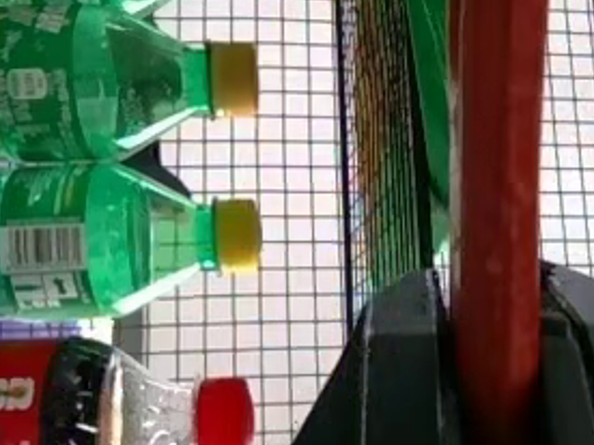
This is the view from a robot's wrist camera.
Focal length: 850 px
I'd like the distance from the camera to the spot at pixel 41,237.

I'd say 311mm.

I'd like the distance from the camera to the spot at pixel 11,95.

I'd say 310mm.

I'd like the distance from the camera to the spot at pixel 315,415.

I'd say 71mm.

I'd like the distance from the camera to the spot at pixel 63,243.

I'd say 312mm.

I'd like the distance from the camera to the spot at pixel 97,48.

I'd say 318mm.

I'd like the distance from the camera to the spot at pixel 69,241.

I'd say 312mm.

